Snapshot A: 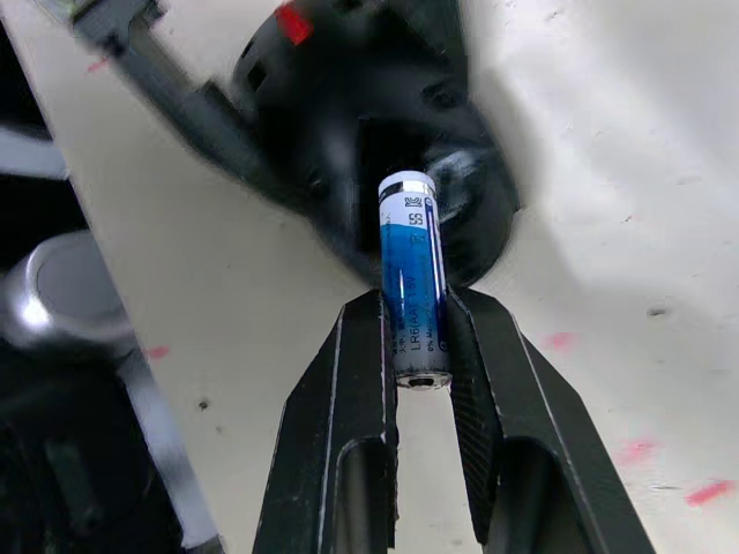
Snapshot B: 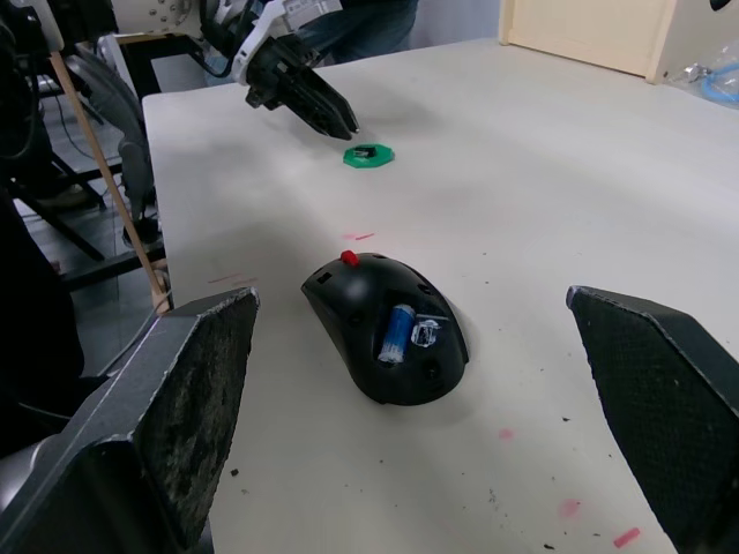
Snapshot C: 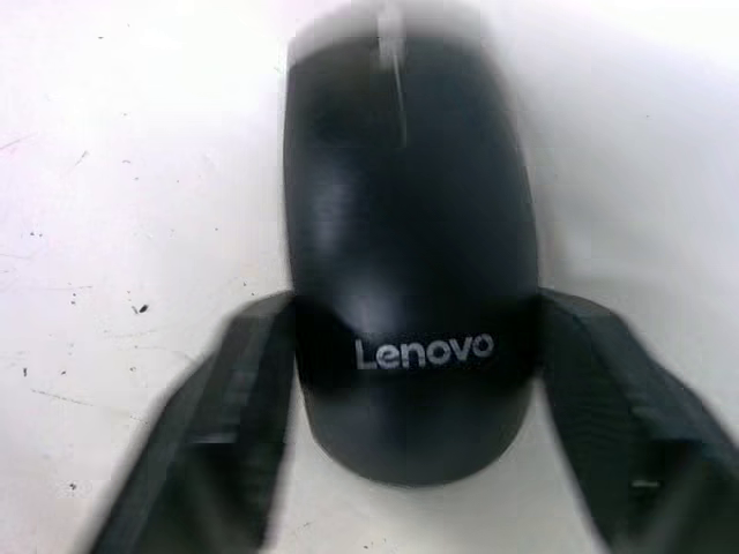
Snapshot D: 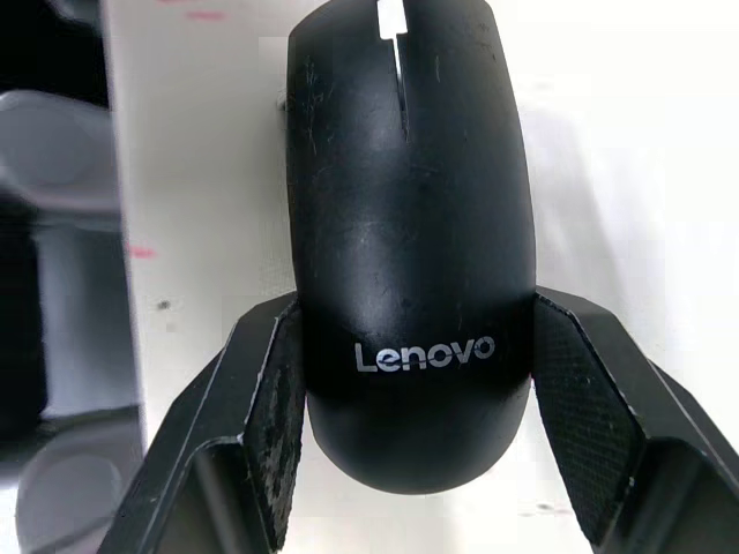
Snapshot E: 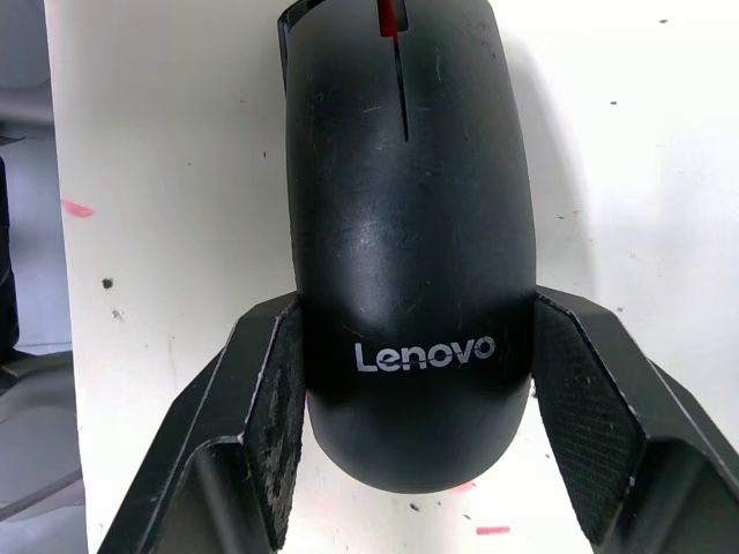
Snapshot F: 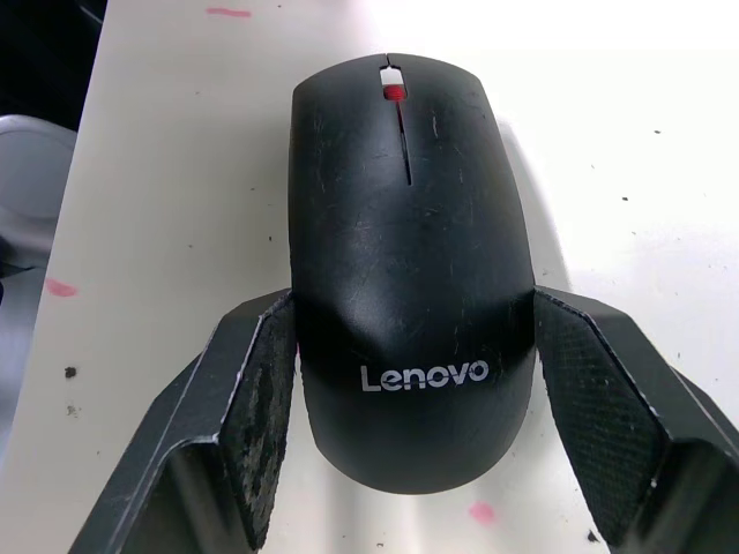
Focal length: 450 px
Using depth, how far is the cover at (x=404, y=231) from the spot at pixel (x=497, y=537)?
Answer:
77 mm
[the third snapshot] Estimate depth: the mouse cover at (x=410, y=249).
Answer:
84 mm
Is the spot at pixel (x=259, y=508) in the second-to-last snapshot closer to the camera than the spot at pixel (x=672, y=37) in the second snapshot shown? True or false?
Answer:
true
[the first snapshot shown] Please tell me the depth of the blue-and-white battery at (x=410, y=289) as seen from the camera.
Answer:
92 mm
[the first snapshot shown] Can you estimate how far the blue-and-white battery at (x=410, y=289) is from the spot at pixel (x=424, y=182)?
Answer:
32 mm
